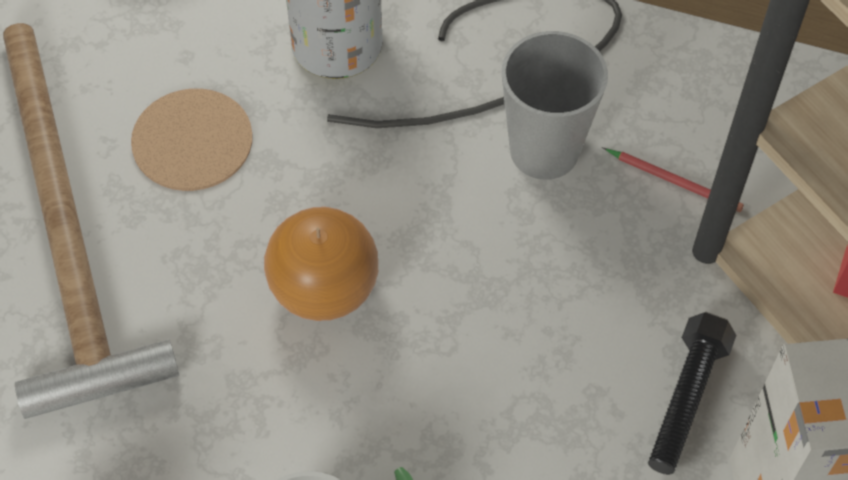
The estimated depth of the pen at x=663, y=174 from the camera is 115.4cm.
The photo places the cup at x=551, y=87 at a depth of 115.0cm.
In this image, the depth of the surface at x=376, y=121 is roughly 117.9cm.
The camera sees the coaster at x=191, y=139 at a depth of 117.1cm.
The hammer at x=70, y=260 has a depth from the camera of 109.1cm.
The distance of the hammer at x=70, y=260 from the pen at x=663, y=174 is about 44.9cm.
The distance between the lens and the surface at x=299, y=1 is 113.3cm.
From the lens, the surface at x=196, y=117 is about 118.2cm away.
